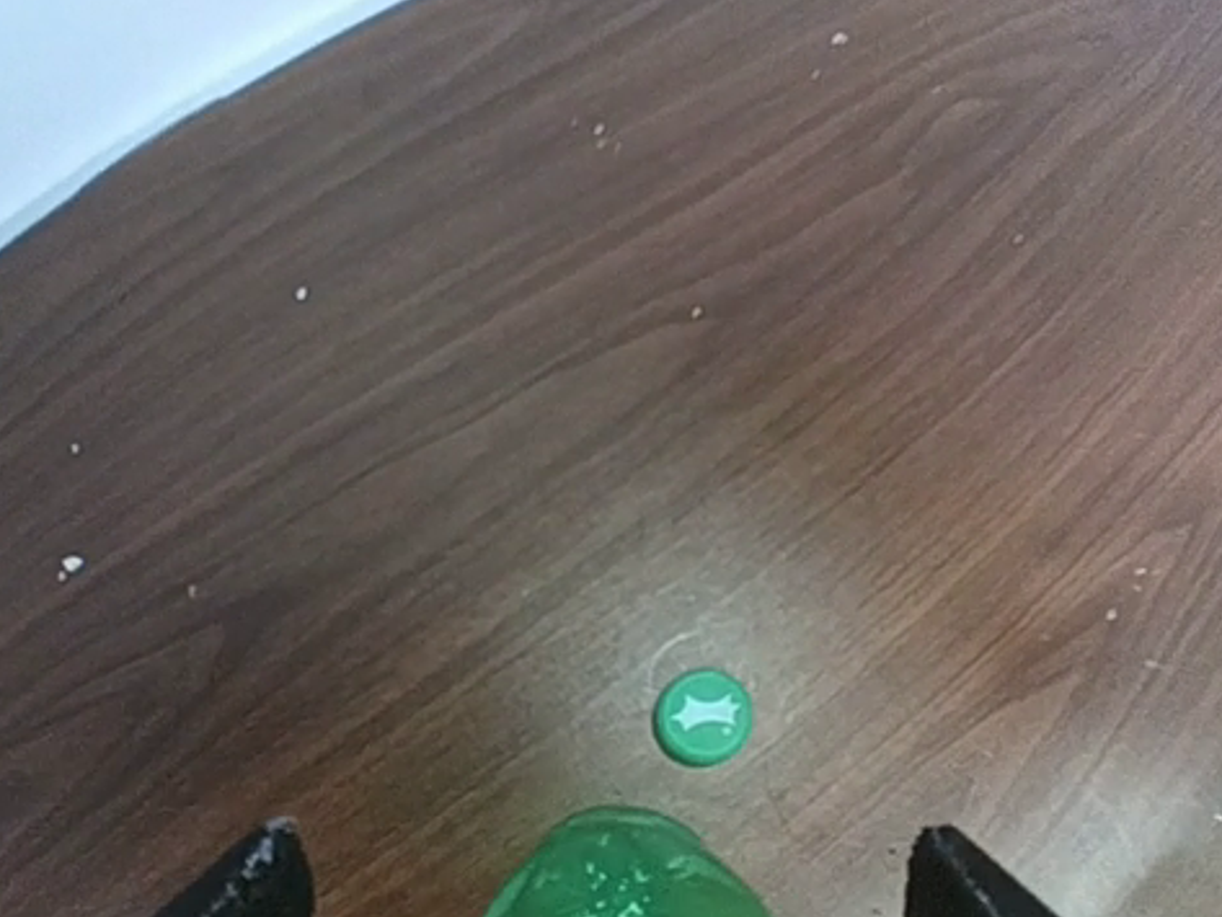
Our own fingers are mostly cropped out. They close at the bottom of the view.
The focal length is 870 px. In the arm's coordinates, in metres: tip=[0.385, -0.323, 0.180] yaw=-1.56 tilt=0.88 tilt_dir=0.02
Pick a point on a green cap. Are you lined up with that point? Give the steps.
Green cap: at (706, 711)
Going straight down, the gripper lands at: (614, 848)
Offset right in the image ≈ 0.027 m
Offset up in the image ≈ 0.042 m
Image right, in the arm's axes = (cos(yaw), sin(yaw)) = (cos(-1.56), sin(-1.56)) = (0.011, -1.000)
Image up, in the arm's axes = (-sin(yaw), cos(yaw)) = (1.000, 0.011)
Move = offset right * image right + offset up * image up = 0.027 * (0.011, -1.000) + 0.042 * (1.000, 0.011) = (0.042, -0.027) m
New position = tip + move = (0.385, -0.323) + (0.042, -0.027) = (0.427, -0.350) m
Length of the move = sqrt(0.042^2 + (-0.027)^2) = 0.050 m
Lined up (within 0.02 m)? 0.050 >= 0.02, so no
